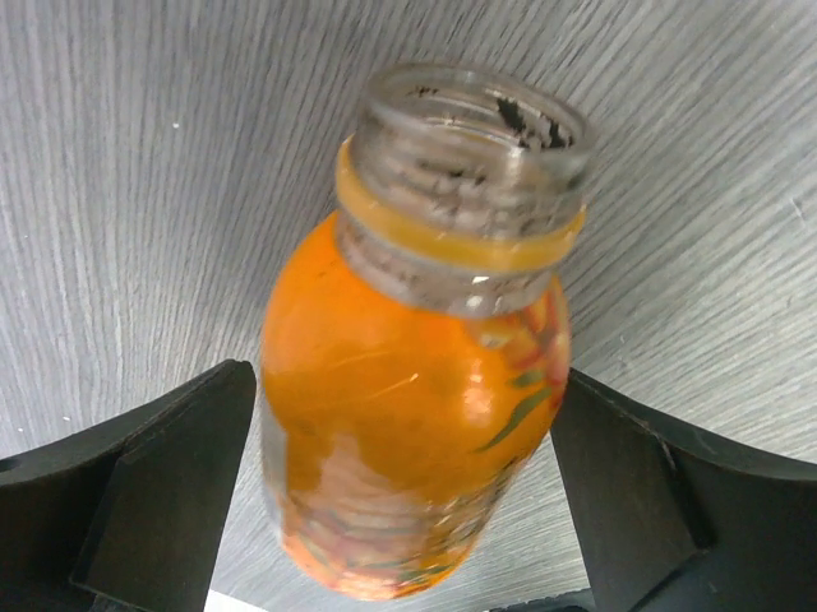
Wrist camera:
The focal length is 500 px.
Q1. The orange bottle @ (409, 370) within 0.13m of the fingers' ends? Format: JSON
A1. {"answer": true}

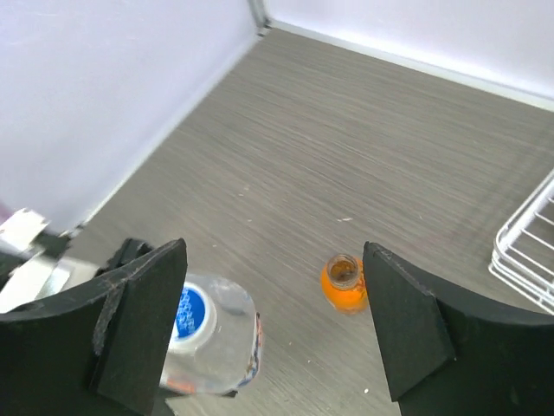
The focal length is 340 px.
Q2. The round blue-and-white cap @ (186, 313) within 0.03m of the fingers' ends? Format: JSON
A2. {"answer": false}

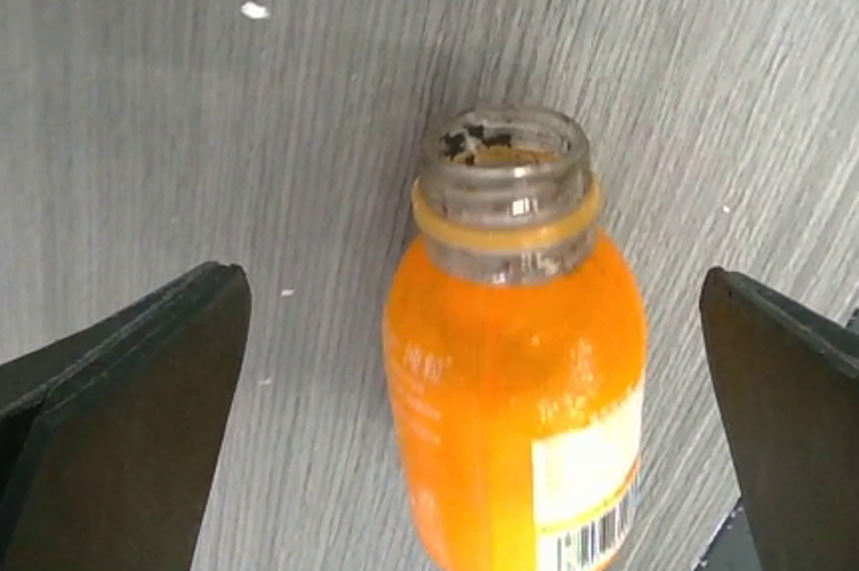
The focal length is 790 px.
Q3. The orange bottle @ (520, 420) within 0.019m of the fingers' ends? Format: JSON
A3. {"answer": false}

